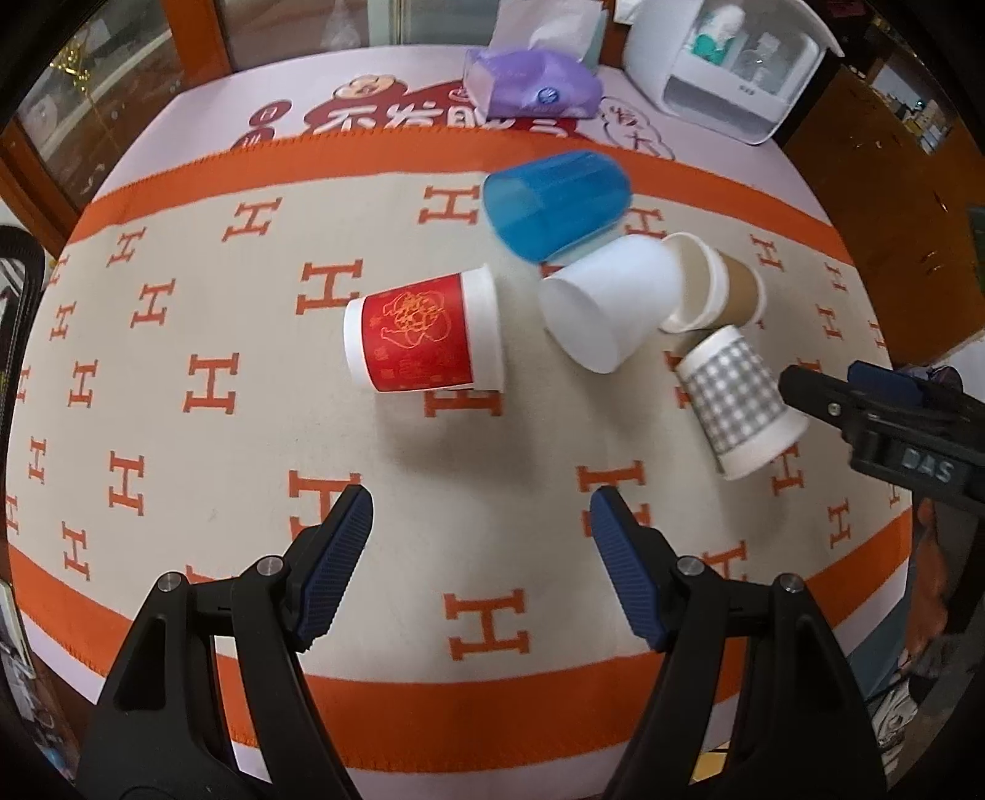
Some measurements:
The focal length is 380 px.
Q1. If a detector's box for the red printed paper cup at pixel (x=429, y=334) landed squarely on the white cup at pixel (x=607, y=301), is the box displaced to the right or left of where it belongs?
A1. right

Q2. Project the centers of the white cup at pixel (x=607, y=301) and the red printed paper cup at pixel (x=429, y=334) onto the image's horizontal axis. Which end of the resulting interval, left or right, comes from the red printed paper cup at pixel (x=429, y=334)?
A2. left

